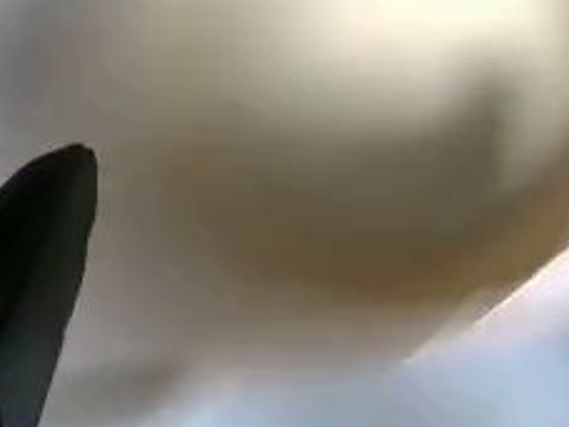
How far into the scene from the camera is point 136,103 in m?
0.238

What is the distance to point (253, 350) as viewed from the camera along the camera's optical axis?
22.2 cm

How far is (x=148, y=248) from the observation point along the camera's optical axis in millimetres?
232

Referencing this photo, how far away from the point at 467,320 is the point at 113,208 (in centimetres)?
10.2

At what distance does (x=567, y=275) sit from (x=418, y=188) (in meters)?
0.045

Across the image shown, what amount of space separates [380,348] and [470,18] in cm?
9.0

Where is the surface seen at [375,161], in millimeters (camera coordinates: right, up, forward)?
(25, 14, 220)

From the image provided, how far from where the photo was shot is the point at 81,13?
0.247 meters

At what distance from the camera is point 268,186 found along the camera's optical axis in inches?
8.93

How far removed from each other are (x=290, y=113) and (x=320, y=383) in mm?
73

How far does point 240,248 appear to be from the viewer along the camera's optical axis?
8.93 inches

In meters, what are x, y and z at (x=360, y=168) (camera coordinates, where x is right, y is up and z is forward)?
(0.021, 0.012, 0.221)

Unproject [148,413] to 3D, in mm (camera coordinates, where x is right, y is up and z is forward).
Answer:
(-36, -54, 226)

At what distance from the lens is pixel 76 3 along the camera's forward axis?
0.813 ft

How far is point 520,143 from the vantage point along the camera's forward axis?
208mm

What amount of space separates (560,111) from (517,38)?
22 millimetres

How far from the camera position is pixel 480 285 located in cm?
20.9
